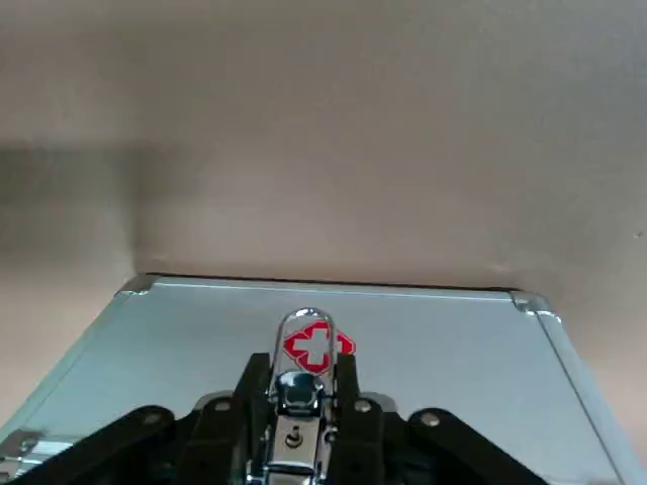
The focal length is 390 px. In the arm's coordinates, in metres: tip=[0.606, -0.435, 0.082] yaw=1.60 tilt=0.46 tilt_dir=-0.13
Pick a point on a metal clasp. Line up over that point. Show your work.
Metal clasp: at (297, 414)
Where the gripper would land: (304, 375)
Gap right in the picture ≈ 0.000 m
Gap up in the picture ≈ -0.001 m
Picture right, in the arm's axes = (cos(yaw), sin(yaw)) = (cos(1.60), sin(1.60)) = (-0.029, 1.000)
Picture up, in the arm's axes = (-sin(yaw), cos(yaw)) = (-1.000, -0.029)
Move = gap right × picture right + gap up × picture up = 0.000 × (-0.029, 1.000) + (-0.001) × (-1.000, -0.029) = (0.001, 0.000) m
Goal = tip + move = (0.606, -0.435) + (0.001, 0.000) = (0.607, -0.435) m
Distance to move = √(0.001² + 0.000²) = 0.001 m
Lined up before moving (within 0.02 m)? 0.001 < 0.02, so yes
